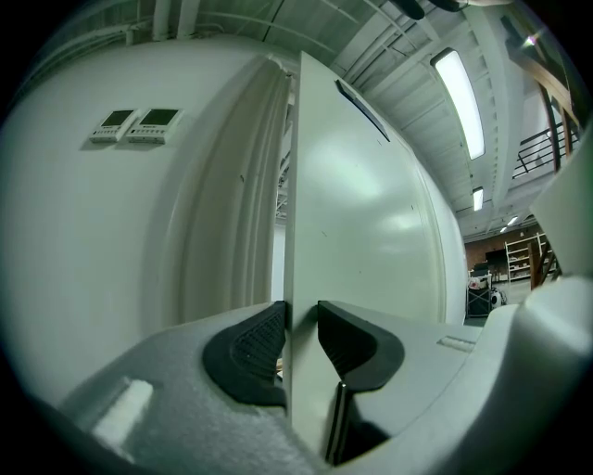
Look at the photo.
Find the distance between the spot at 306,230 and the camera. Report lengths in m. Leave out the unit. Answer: 0.126
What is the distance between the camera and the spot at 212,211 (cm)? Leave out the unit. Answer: 15.0
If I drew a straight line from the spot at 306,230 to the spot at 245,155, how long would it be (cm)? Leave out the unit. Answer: 15.3
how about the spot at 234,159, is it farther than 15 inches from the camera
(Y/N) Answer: N.
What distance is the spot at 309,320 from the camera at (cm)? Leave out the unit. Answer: 11.1
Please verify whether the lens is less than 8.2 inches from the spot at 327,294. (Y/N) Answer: Y.
